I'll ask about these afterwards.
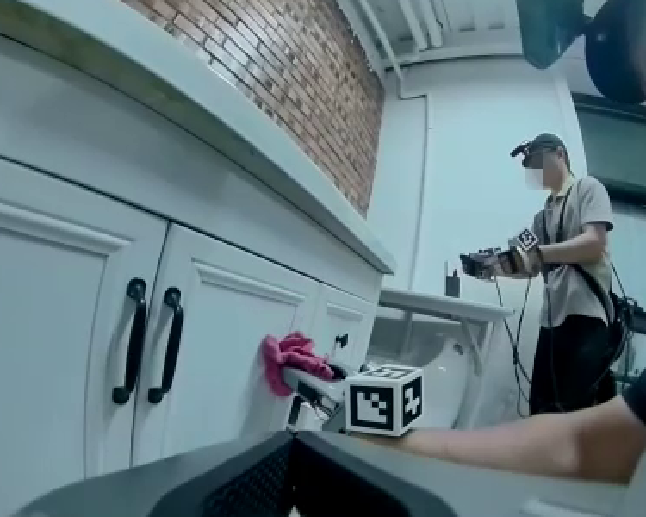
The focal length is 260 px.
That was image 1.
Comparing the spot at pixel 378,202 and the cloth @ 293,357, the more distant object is the spot at pixel 378,202.
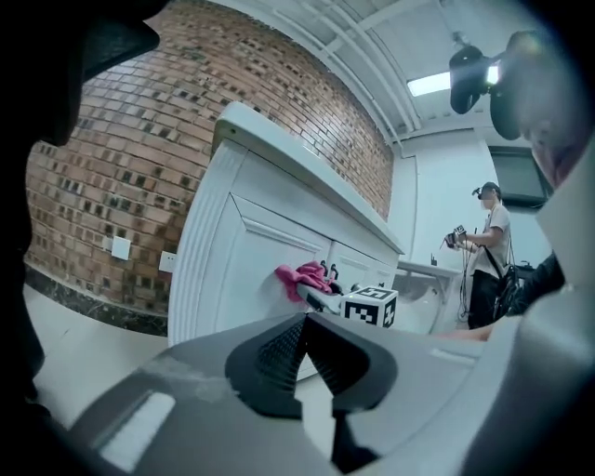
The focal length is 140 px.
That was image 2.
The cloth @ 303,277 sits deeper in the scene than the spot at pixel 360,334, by 0.214 metres.
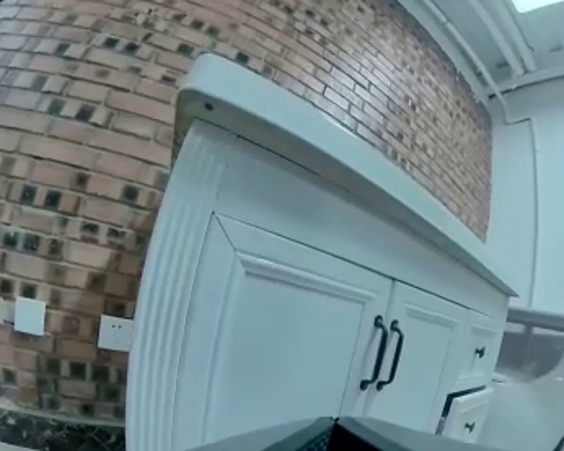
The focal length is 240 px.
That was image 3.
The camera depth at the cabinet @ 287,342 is 0.280 metres.
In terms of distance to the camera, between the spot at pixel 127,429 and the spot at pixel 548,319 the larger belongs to the spot at pixel 548,319.
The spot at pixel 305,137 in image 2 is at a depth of 0.838 metres.
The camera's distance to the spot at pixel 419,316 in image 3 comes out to 0.382 metres.
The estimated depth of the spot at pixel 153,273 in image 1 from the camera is 0.218 metres.
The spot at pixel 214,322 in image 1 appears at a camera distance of 0.283 metres.
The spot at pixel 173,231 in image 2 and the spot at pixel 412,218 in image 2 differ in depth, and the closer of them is the spot at pixel 173,231 in image 2.
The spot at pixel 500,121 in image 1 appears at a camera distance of 1.662 metres.
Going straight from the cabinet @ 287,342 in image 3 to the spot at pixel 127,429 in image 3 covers 0.208 metres.
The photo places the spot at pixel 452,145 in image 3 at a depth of 1.340 metres.
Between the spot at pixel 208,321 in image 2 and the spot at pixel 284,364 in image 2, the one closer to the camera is the spot at pixel 284,364 in image 2.
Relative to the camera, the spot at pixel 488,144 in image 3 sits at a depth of 1.643 metres.
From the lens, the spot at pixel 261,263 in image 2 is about 0.275 metres away.
